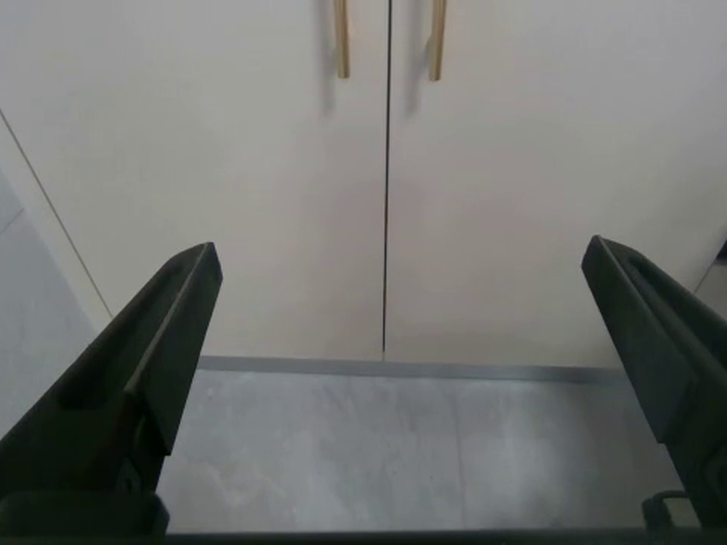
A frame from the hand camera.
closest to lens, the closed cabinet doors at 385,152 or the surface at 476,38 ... the surface at 476,38
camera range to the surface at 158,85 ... 488 mm
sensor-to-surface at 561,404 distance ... 824 mm
